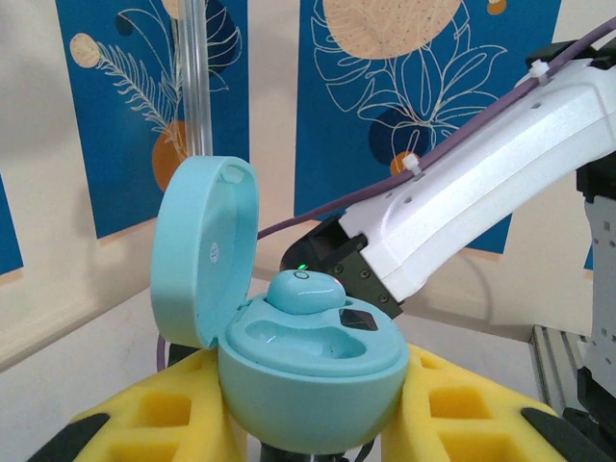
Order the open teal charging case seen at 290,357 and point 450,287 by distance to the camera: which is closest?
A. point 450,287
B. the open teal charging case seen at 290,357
B
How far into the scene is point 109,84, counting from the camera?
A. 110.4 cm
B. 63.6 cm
B
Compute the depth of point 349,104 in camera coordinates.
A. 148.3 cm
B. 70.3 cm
B
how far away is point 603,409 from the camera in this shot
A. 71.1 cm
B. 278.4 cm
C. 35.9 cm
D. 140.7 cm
C
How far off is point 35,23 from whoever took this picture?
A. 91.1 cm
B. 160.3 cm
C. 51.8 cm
C
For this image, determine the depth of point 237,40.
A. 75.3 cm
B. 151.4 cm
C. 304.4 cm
A
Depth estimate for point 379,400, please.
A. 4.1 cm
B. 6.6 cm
B
